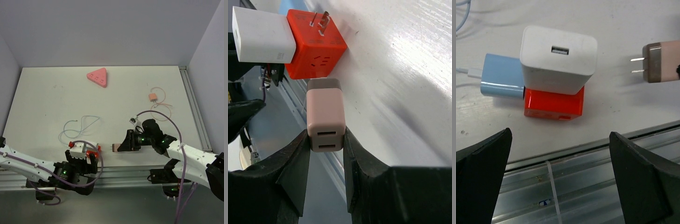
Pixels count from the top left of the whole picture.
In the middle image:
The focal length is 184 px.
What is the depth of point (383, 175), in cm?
3.3
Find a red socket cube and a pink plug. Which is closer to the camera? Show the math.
Red socket cube: at (315, 44), depth ≈ 19.9 cm
Pink plug: at (326, 116), depth ≈ 12.2 cm
Depths: 12.2 < 19.9
Closer: pink plug
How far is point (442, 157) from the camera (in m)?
0.15
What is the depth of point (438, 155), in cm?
15.4
